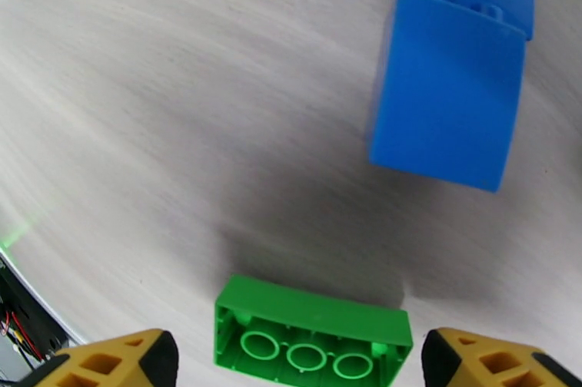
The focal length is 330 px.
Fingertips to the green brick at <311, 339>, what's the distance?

5 millimetres

